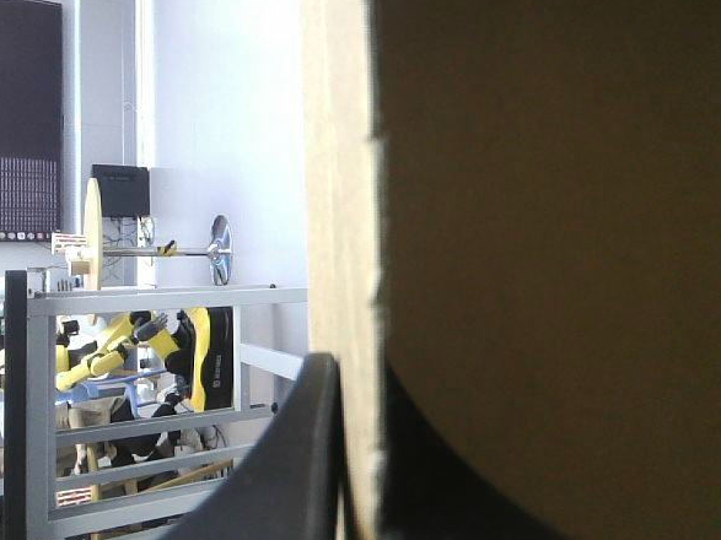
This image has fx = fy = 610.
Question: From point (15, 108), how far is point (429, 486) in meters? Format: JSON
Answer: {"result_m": 4.81}

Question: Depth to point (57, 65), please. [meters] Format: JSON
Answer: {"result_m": 4.21}

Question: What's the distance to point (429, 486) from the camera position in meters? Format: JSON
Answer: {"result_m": 0.07}

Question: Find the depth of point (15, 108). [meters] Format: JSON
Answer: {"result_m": 4.10}

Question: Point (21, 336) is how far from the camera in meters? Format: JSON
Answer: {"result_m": 1.37}

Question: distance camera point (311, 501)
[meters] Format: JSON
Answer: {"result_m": 0.07}

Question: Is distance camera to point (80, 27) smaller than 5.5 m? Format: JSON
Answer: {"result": true}

